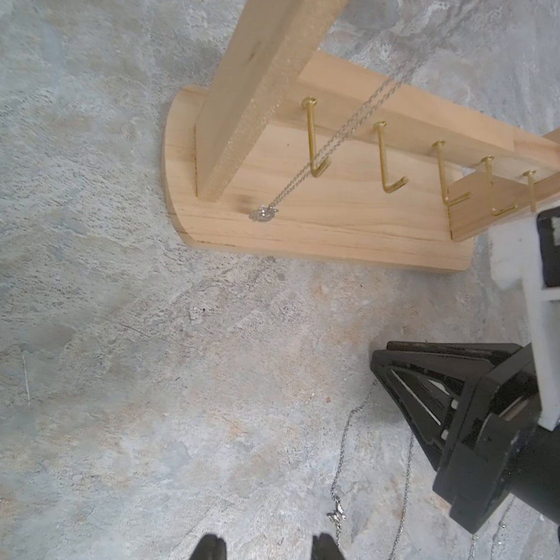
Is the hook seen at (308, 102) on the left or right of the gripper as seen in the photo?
right

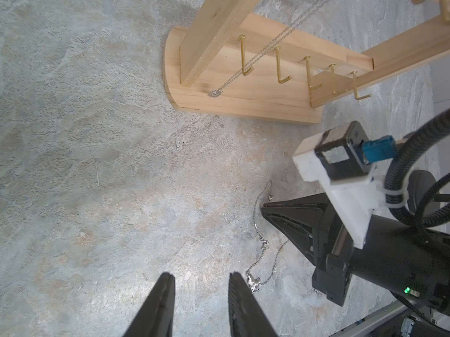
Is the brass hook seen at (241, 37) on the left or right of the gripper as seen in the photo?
right

